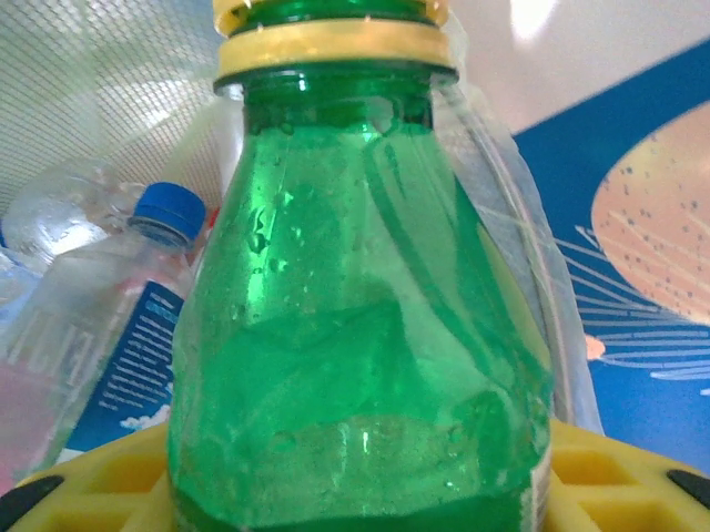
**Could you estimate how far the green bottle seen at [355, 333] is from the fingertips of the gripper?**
45mm.

